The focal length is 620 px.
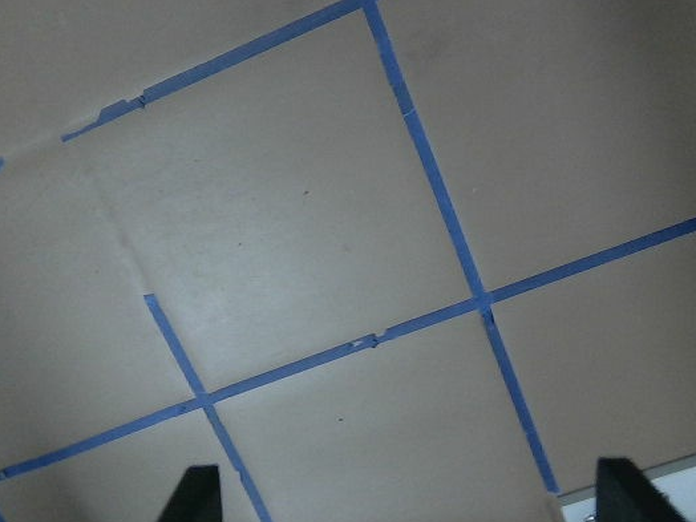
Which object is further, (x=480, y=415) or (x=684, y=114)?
(x=480, y=415)

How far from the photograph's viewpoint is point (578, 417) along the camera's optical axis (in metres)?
0.504

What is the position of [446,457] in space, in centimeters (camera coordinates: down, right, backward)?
(16.7, 8.4, -52.3)

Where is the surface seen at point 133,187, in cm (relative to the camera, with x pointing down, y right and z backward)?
(-5.6, -16.5, -47.6)

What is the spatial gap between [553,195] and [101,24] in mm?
350

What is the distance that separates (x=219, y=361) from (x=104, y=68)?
243 millimetres

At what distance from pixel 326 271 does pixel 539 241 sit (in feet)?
0.542

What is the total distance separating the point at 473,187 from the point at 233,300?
208 mm

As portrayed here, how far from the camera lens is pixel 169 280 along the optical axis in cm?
49.5

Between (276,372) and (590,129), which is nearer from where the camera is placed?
(590,129)

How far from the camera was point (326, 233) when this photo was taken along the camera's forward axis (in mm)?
475

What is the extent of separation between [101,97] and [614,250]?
1.310 ft

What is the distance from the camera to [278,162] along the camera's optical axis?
462 millimetres

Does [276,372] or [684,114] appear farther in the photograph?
[276,372]

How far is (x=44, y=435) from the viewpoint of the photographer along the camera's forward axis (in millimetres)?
547

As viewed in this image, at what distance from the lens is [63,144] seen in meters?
0.470

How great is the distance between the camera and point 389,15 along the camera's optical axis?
42.6cm

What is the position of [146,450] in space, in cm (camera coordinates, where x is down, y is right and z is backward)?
(16.6, -17.5, -54.2)

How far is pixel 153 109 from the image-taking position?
457 mm

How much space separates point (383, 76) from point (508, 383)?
0.261m

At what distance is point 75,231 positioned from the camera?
1.606 feet
